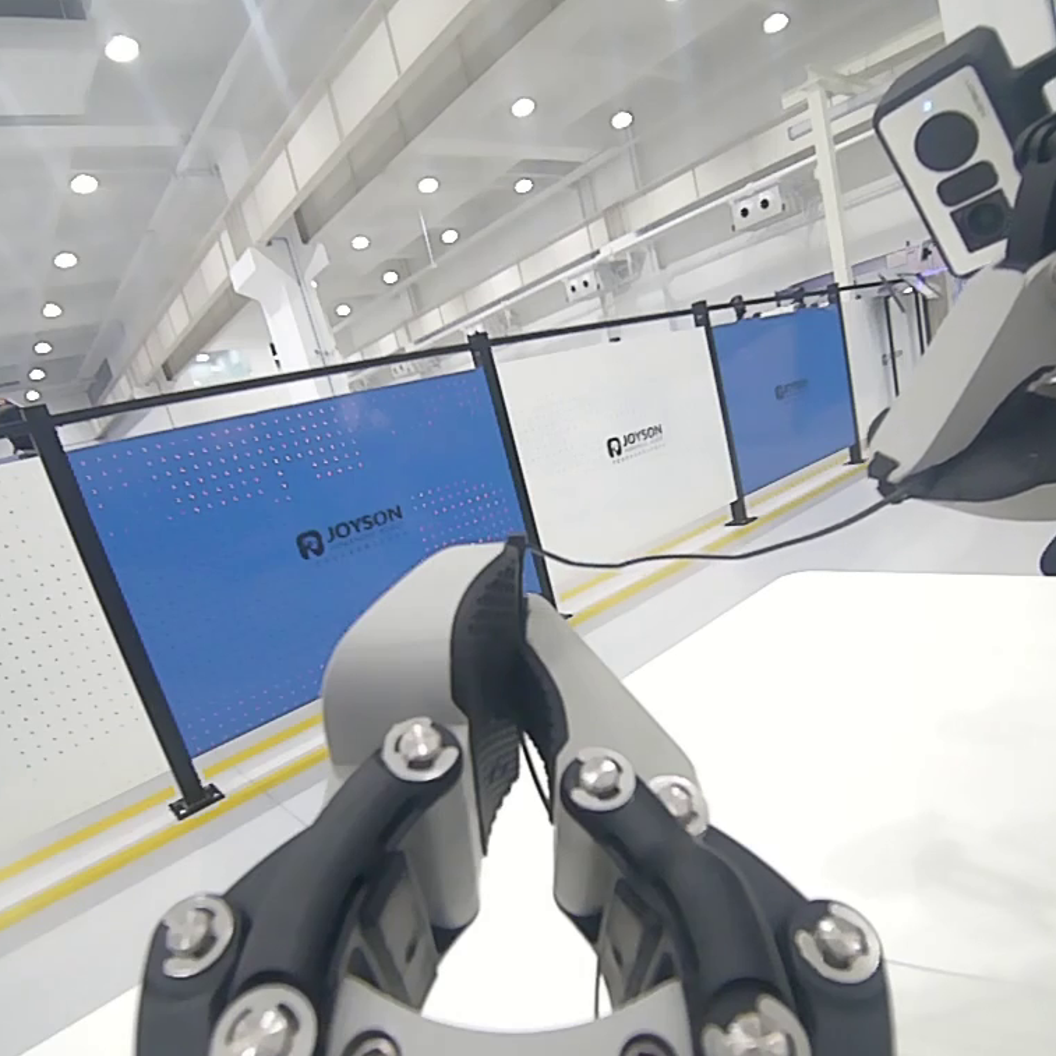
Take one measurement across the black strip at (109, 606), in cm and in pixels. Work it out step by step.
Actual span ~ 114.9 cm
Edges: (22, 412), (200, 807)
Span in pixels = sqrt((200 - 22)**2 + (807 - 412)**2) = 433 px
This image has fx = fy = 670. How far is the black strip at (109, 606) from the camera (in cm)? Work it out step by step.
Depth = focal length * actual span / span in pixels = 670 * 114.9 / 433 = 177.8 cm
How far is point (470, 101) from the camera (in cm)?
493.2
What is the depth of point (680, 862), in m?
0.078
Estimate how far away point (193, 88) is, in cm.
422.3
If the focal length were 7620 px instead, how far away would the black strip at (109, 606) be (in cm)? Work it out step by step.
Depth = focal length * actual span / span in pixels = 7620 * 114.9 / 433 = 2022.0 cm
